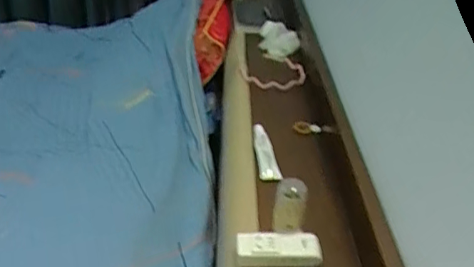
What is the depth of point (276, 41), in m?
1.060
